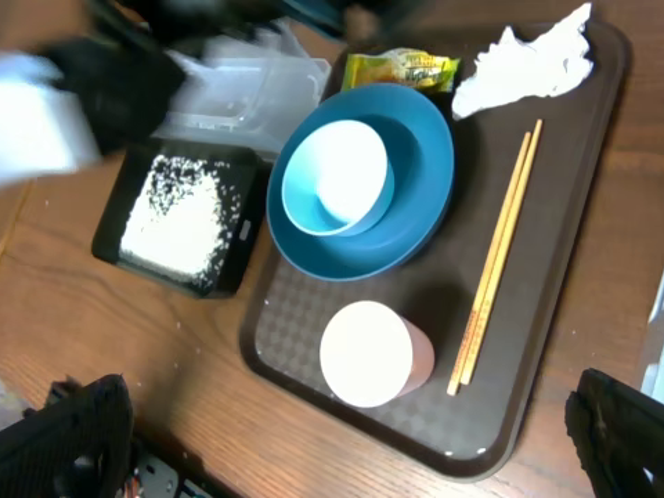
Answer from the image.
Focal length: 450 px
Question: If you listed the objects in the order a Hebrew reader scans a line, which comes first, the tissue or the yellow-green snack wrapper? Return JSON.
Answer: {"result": "the tissue"}

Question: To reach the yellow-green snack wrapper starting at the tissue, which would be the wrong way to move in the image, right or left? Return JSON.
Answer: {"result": "right"}

